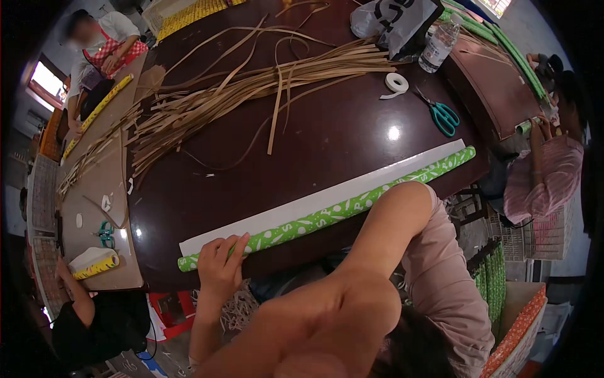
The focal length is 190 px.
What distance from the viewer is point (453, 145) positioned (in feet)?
1.155

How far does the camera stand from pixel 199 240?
32.4cm

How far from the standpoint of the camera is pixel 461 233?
1.008 metres

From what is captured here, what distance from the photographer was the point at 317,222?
0.306 meters

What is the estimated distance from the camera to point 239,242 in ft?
0.968

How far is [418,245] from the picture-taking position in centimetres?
20.1

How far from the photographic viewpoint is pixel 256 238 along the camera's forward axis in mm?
306

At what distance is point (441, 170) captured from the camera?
1.041ft
